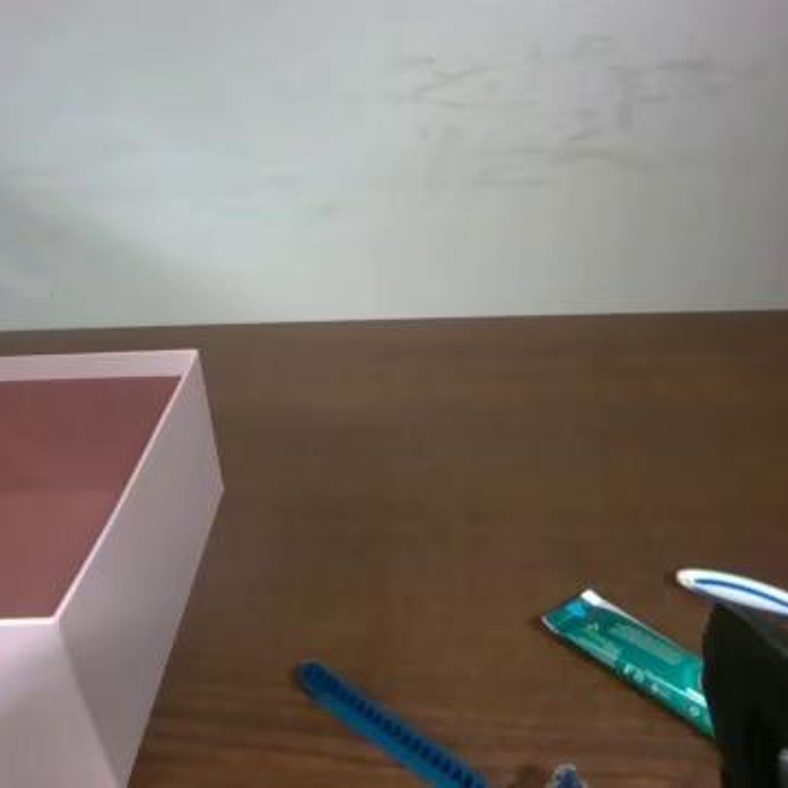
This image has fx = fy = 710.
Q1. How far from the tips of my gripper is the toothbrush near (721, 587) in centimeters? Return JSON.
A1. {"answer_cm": 29.2}

